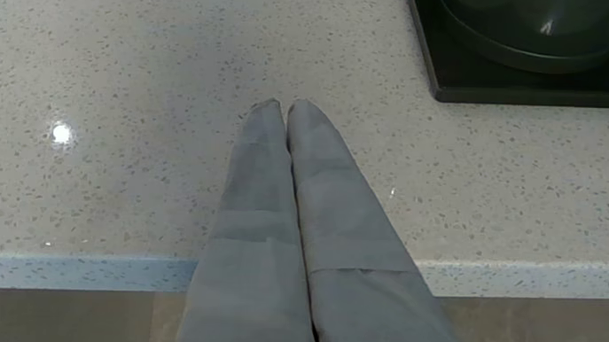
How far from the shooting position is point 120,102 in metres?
0.376

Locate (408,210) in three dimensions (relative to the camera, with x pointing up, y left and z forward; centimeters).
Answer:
(-2.2, -5.8, 34.6)

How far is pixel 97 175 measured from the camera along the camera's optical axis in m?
0.338

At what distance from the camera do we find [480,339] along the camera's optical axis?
4.067 feet

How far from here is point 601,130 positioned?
40.2 centimetres

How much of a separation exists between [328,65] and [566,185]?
171 millimetres

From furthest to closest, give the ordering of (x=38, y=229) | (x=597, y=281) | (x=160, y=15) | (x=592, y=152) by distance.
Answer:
(x=160, y=15) → (x=592, y=152) → (x=597, y=281) → (x=38, y=229)

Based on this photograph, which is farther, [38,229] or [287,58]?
[287,58]

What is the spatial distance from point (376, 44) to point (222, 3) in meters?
0.127

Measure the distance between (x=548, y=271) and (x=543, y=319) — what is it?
1.045 meters

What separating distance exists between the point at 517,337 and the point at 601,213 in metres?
0.983

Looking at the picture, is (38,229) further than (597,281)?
No

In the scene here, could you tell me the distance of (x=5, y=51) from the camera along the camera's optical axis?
39.8cm

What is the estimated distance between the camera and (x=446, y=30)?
0.440 meters

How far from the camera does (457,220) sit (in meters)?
0.345

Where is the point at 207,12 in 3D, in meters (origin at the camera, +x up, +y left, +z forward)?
(0.125, 0.078, 0.445)

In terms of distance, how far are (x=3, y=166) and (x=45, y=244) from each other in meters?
0.068

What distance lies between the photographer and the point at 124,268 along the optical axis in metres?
0.311

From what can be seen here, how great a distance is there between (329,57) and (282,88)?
48mm

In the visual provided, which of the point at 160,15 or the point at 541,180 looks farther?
the point at 160,15

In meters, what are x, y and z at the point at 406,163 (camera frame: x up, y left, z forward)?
(0.005, -0.061, 0.367)

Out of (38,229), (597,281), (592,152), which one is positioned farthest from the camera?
(592,152)

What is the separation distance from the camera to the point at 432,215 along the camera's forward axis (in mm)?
345
